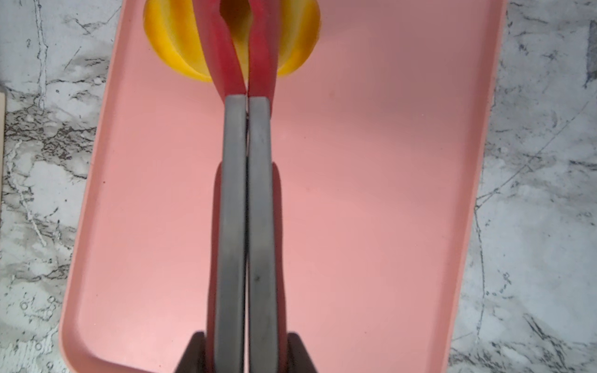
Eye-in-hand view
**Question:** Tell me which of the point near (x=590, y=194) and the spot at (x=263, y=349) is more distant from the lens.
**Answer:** The point near (x=590, y=194)

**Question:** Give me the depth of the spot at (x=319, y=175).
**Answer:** About 236 mm

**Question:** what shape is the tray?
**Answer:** It's a rectangle with rounded corners.

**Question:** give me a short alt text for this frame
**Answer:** Gripper over a tray on marble

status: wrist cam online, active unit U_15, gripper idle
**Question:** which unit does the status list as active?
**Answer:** U_15

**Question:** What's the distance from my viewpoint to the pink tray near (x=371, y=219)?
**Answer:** About 241 mm

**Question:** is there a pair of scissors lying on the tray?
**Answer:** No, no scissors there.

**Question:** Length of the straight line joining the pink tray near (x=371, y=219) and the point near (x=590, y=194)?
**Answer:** About 157 mm

